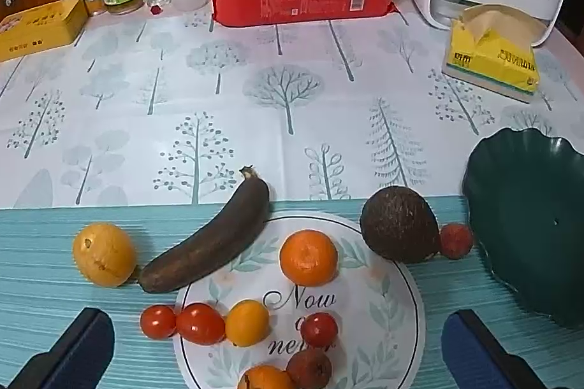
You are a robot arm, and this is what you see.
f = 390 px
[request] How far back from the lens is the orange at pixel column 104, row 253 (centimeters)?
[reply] 28.4 centimeters
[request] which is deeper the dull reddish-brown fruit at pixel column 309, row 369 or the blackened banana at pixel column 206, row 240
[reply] the blackened banana
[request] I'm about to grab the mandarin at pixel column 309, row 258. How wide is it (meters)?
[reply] 0.046 meters
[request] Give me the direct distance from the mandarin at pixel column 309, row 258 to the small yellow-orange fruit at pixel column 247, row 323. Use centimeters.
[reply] 6.8 centimeters
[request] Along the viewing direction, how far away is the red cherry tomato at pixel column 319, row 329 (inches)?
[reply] 10.8 inches
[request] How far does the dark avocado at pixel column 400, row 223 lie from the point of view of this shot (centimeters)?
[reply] 29.5 centimeters
